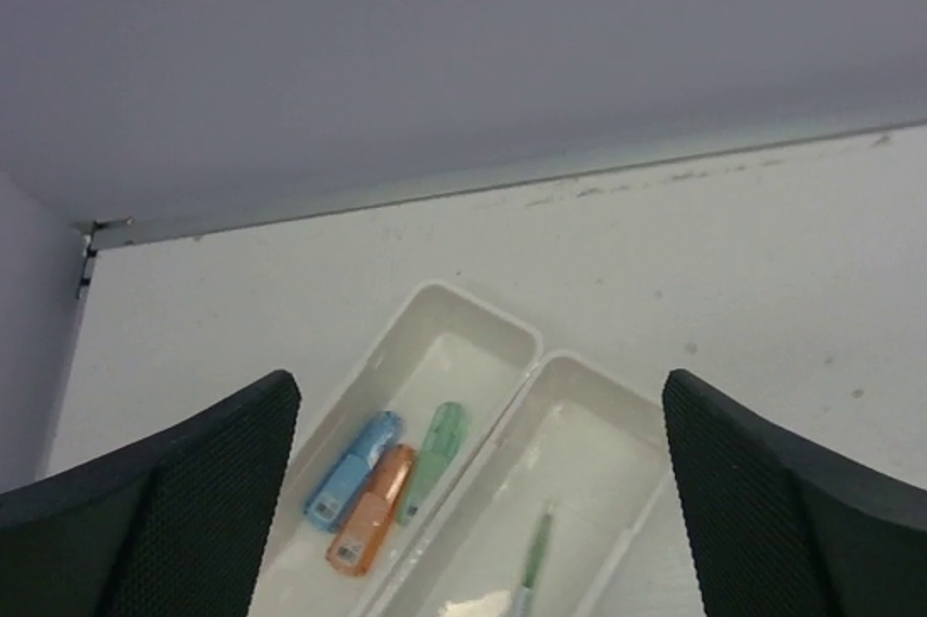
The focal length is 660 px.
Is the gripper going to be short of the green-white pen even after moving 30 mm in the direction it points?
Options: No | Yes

Yes

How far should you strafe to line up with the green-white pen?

right: 15 mm

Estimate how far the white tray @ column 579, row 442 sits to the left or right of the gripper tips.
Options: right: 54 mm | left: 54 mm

right: 54 mm

